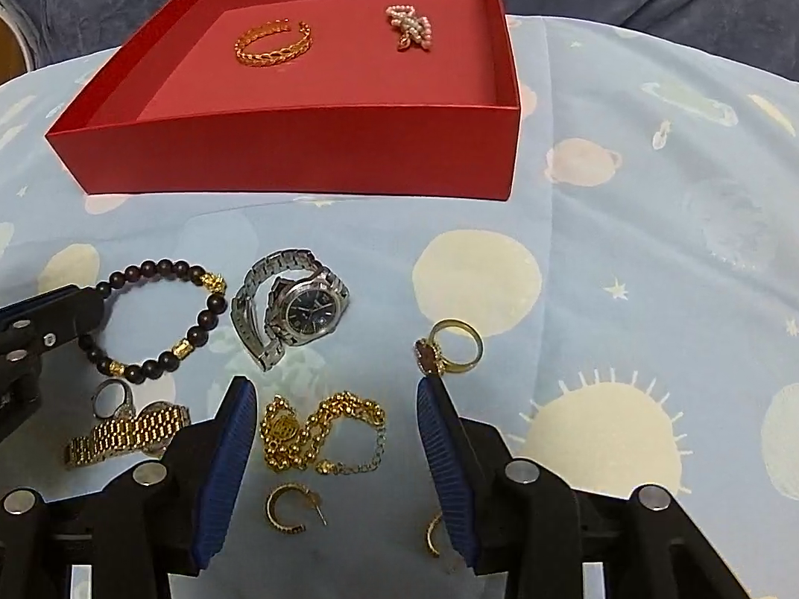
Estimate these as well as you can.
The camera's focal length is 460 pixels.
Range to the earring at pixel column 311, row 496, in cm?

13.6cm.

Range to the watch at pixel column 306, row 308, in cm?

16.4cm.

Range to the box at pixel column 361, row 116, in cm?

16.8cm.

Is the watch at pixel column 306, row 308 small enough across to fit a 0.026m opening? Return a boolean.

False

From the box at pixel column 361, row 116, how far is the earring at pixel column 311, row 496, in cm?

13.7cm.

